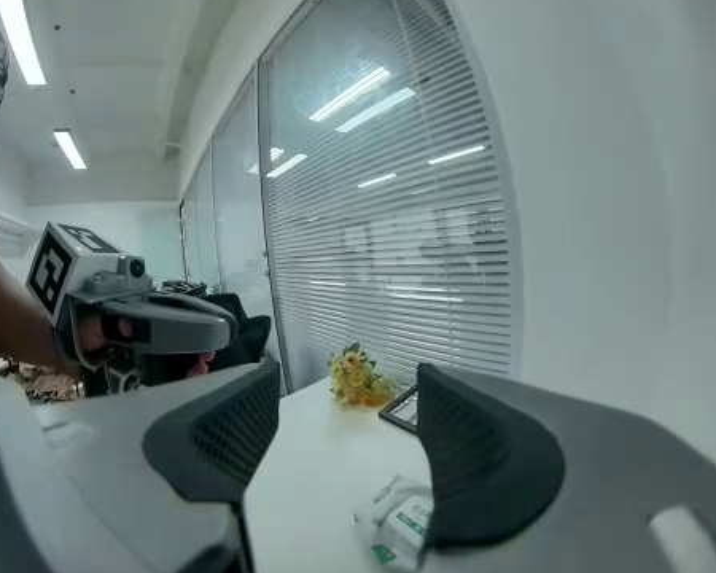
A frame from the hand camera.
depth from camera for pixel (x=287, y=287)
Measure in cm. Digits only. 119.7
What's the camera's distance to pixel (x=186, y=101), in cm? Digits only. 252.4
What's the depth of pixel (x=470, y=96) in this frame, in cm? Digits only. 43.9
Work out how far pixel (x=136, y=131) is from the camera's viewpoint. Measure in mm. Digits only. 2758
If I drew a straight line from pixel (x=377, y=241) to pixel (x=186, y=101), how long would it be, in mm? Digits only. 4186
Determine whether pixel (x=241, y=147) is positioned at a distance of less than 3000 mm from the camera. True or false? True
